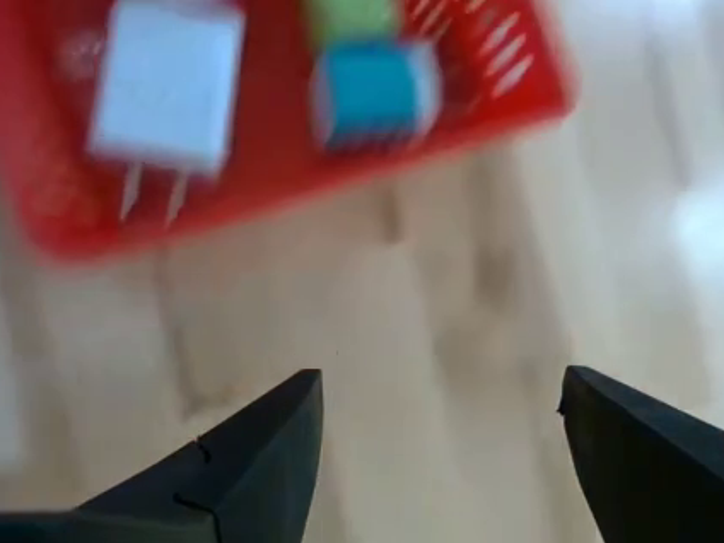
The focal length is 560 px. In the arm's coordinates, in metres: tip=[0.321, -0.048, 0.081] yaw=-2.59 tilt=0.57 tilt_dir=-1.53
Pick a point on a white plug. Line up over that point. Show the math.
White plug: at (168, 93)
Spot straight below the gripper: (355, 392)
Error right in the image ≈ -0.063 m
Error up in the image ≈ 0.087 m
Image right, in the arm's axes = (cos(yaw), sin(yaw)) = (cos(-2.59), sin(-2.59)) = (-0.852, -0.524)
Image up, in the arm's axes = (-sin(yaw), cos(yaw)) = (0.524, -0.852)
Move = error right × image right + error up × image up = -0.063 × (-0.852, -0.524) + 0.087 × (0.524, -0.852) = (0.099, -0.041) m
Target = tip + move = (0.321, -0.048) + (0.099, -0.041) = (0.420, -0.089) m
Distance to move = √(0.099² + (-0.041)²) = 0.107 m
Lined up before the move (within 0.02 m)? 0.107 ≥ 0.02, so no
